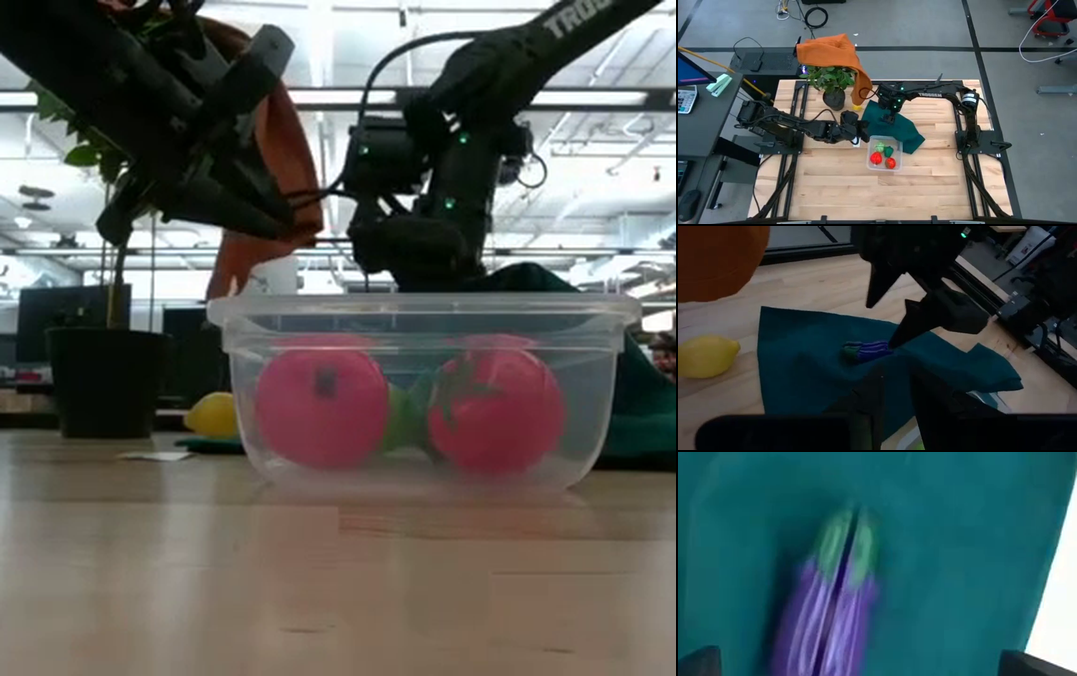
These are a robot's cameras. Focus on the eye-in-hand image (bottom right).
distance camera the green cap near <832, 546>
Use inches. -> The depth is 5.6 in.
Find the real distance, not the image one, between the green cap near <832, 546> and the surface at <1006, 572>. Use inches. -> roughly 2.6 in
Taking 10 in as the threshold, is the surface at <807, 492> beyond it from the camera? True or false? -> false
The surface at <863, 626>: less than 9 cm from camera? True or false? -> false
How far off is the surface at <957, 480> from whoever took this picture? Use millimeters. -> 159 mm from the camera.
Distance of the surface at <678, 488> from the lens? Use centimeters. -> Around 16.0 cm.
